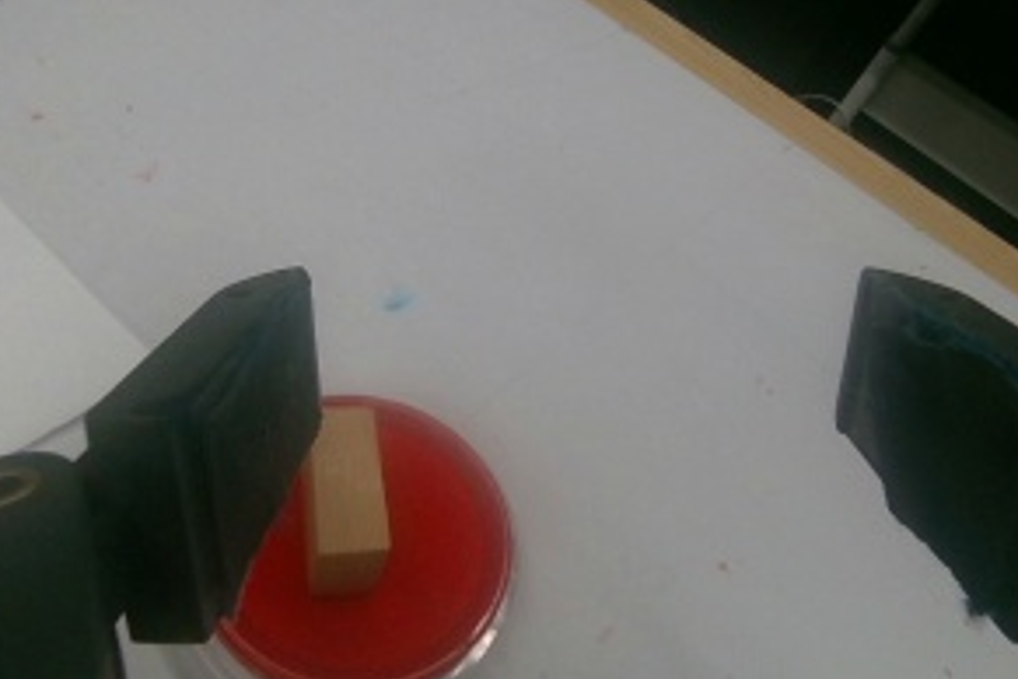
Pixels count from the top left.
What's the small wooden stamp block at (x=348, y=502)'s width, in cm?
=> Approximately 1.8 centimeters
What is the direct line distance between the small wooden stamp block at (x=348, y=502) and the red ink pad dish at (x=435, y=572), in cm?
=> Approximately 3.4 centimeters
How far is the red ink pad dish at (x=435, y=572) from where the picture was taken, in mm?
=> Approximately 180 millimeters
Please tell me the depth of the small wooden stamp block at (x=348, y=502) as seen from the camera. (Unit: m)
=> Approximately 0.160 meters
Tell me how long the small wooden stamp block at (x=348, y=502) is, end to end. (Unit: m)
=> Approximately 0.042 meters
